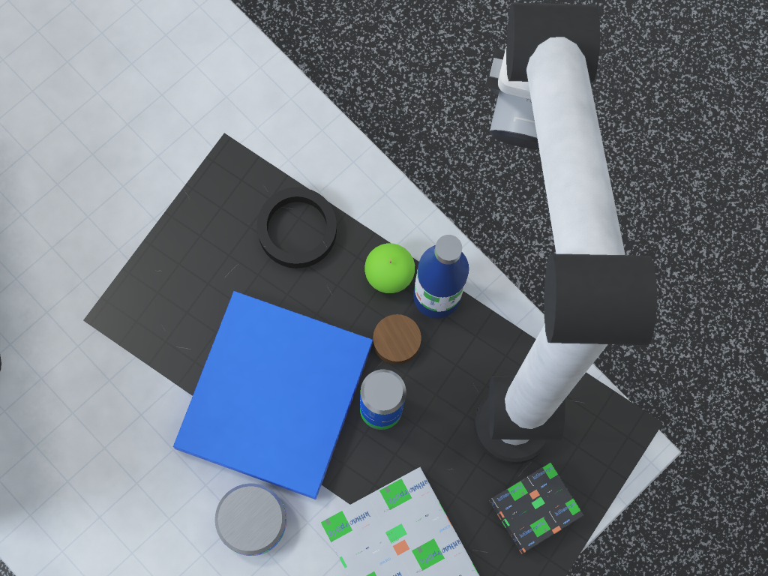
Measure how far the can at [382, 399] and the spot at [524, 519] are from each other. [m] Leave out the unit. 0.24
I want to know how far the box at [535, 508] is from the camera. [m] Leave out the unit. 1.73
Does the cylinder at [397, 339] lie farther from the camera than the spot at [659, 304]? Yes or no? No
Measure how far the spot at [476, 527] and the cylinder at [397, 339] are from each other. [m] Leave out the unit. 0.25
Compute the depth of the can at [382, 399] in camera coordinates. [m] Leave out the unit. 1.65
the depth at the spot at [324, 451] in m? Leave out the unit. 1.74
